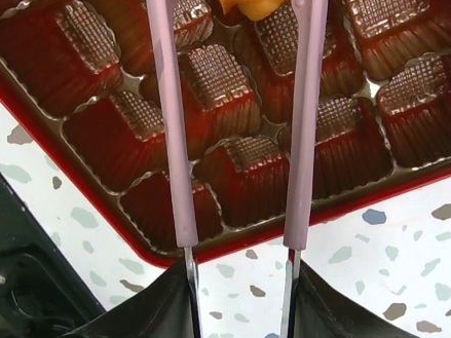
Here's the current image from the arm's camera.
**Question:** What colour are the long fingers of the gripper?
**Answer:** The long fingers are a pale pinkish purple.

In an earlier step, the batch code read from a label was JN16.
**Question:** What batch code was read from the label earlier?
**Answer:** The batch code was JN16.

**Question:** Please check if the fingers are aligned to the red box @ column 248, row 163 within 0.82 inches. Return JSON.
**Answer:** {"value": false}

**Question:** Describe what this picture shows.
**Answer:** A gripper with two long fingers reaches over a reddish-brown tray with many compartments, which sits on a white speckled surface.

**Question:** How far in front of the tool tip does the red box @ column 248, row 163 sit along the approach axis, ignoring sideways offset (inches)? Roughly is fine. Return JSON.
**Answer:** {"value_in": 4}

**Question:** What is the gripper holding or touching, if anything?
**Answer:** Can't tell; the fingertips aren't clearly in view.

